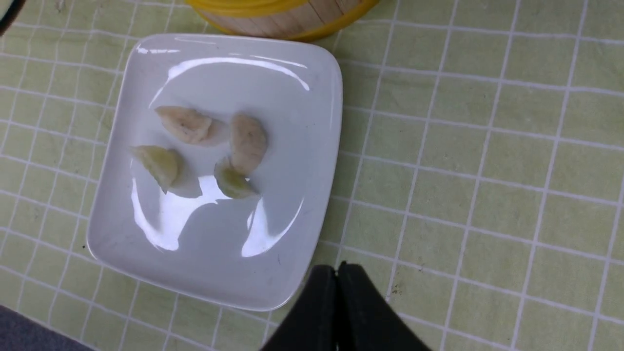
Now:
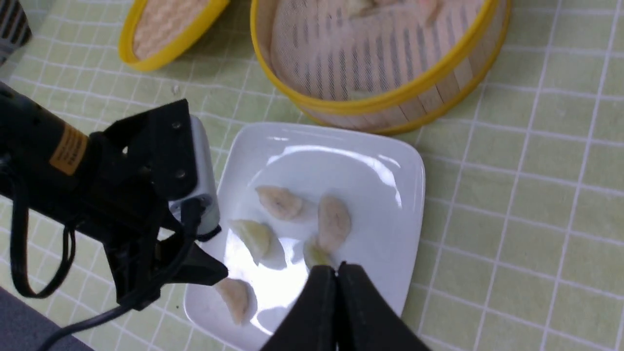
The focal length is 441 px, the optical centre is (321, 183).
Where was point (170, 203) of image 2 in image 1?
moved
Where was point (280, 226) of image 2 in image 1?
[188, 150]
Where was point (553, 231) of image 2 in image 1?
[474, 131]
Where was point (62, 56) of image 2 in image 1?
out of view
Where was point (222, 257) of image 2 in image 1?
[125, 188]
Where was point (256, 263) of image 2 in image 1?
[164, 192]
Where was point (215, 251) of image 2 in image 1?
[116, 183]
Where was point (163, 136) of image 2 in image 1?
moved
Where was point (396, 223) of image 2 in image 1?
[315, 136]
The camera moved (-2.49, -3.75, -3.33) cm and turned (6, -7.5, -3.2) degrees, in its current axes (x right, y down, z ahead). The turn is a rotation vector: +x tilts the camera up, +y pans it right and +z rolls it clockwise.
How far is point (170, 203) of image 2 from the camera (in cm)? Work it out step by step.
In image 1: it moved, so can't triangulate
Depth ≈ 27.9 cm
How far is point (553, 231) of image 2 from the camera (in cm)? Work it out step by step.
In image 1: (474, 131)
Lens distortion: small
Corrected for the turn = (474, 131) rotated by (-6, 7.5, 3.2) degrees = (543, 187)
Shift in y = 187 − 231 = -44 px
Pixels from centre = 187 − 183 = 4 px
Depth = (focal length × move down − pixels from centre × move ahead) / shift = (441 × (-3.75) − 4 × (-3.33)) / (-44) = (-1653.75 − (-13.32)) / (-44) = -1640.43 / (-44) = 37.3 cm
